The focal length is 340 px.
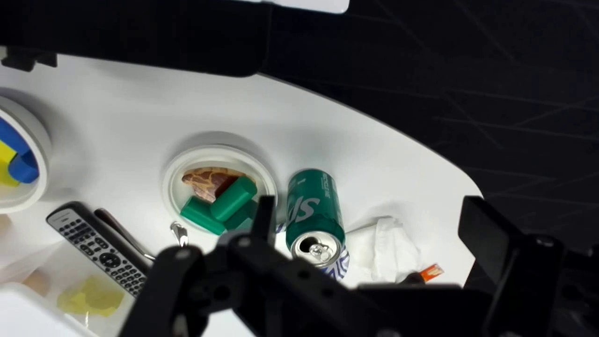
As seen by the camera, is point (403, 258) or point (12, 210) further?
point (403, 258)

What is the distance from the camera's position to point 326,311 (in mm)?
78

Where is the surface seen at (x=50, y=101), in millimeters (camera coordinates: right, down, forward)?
(-293, -80, 400)

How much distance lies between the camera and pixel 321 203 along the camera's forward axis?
0.388 metres

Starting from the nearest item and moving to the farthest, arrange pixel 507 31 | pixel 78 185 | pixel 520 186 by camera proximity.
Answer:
pixel 78 185 → pixel 507 31 → pixel 520 186

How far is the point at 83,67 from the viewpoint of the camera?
382 mm

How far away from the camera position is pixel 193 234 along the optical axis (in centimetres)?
50.7

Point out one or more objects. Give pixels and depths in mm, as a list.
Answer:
- green metal Sprite can (311, 201): 389 mm
- round white plate (173, 189): 459 mm

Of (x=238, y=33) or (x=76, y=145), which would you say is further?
(x=76, y=145)

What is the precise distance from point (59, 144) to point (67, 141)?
0.012 m

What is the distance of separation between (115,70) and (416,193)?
410 millimetres

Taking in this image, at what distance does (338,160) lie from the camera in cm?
45.4

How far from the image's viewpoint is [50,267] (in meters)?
0.521

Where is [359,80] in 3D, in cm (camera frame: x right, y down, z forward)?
(20.9, -33.2, 126.2)

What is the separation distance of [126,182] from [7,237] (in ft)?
0.690

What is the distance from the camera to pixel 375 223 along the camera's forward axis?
50.9 cm

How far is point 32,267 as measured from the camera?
498 millimetres

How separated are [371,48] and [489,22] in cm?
40.5
